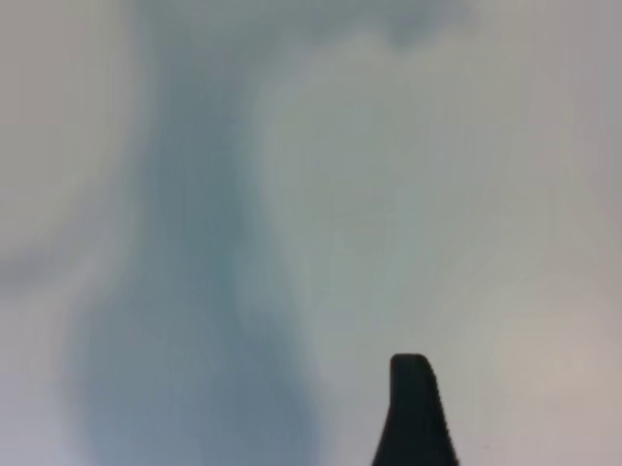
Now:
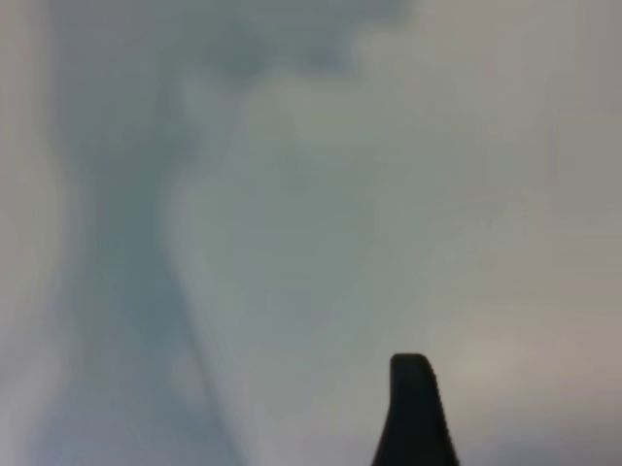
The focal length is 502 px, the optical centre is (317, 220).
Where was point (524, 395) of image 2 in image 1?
out of view
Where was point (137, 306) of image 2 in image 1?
out of view
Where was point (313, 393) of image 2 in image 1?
out of view
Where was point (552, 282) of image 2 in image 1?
out of view
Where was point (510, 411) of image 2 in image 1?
out of view
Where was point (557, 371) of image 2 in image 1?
out of view
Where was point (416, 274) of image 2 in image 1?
out of view
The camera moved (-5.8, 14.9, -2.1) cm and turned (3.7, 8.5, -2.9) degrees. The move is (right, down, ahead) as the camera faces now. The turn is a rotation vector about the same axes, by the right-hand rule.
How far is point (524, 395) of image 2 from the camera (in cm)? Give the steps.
Match in image 1: out of view, so can't triangulate
Depth ≈ 33.7 cm
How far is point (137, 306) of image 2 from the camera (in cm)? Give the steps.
Match in image 1: out of view, so can't triangulate
Depth ≈ 32.7 cm
